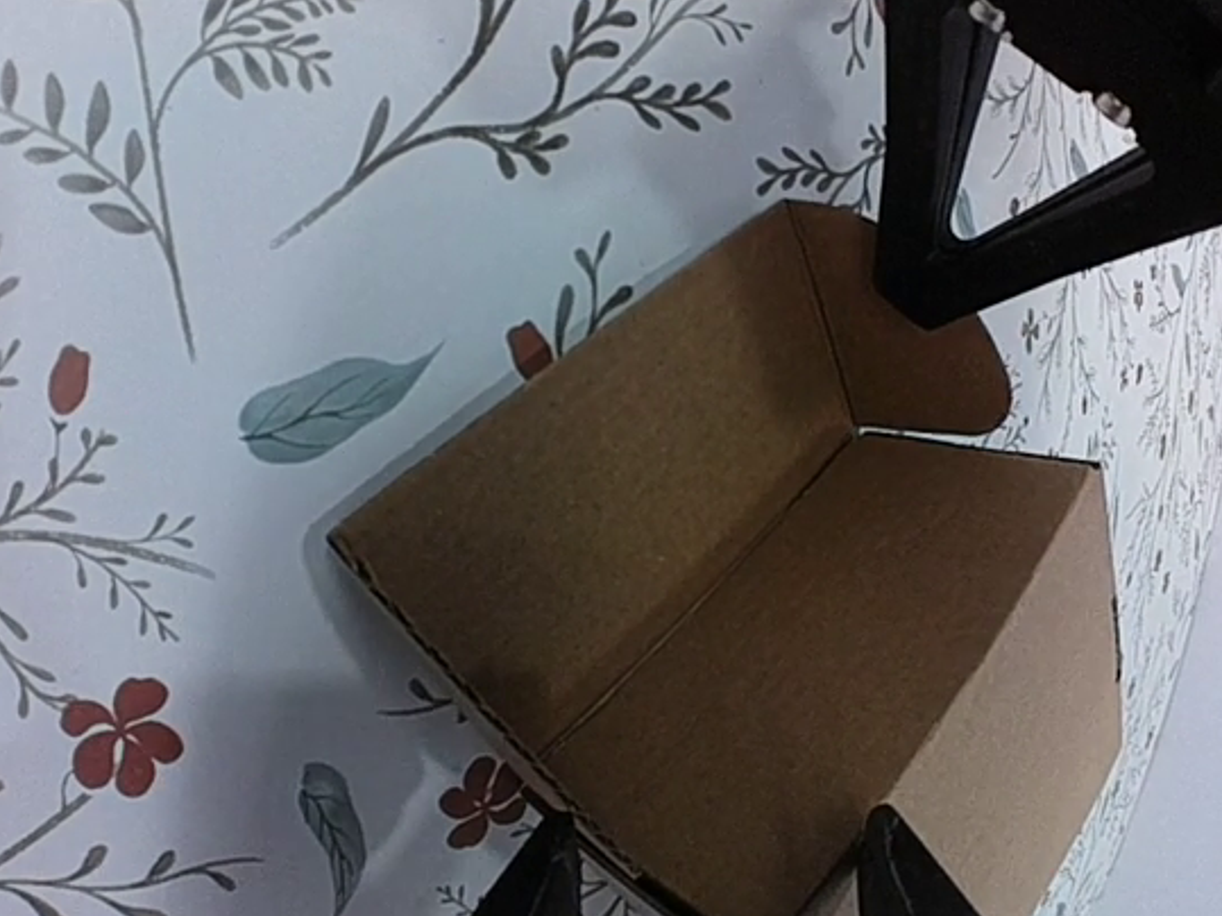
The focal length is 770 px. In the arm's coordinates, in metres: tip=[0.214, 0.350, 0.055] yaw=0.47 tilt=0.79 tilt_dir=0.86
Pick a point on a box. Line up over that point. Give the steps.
Box: at (742, 615)
Going straight down, the gripper lands at: (580, 755)
Error right in the image ≈ 0.036 m
Error up in the image ≈ 0.015 m
Image right, in the arm's axes = (cos(yaw), sin(yaw)) = (cos(0.47), sin(0.47)) = (0.892, 0.453)
Image up, in the arm's axes = (-sin(yaw), cos(yaw)) = (-0.453, 0.892)
Move = error right * image right + error up * image up = 0.036 * (0.892, 0.453) + 0.015 * (-0.453, 0.892) = (0.025, 0.030) m
Target = tip + move = (0.214, 0.350) + (0.025, 0.030) = (0.239, 0.380) m
Length of the move = sqrt(0.025^2 + 0.030^2) = 0.039 m
Lined up to begin with (within 0.02 m)? 0.039 >= 0.02, so no
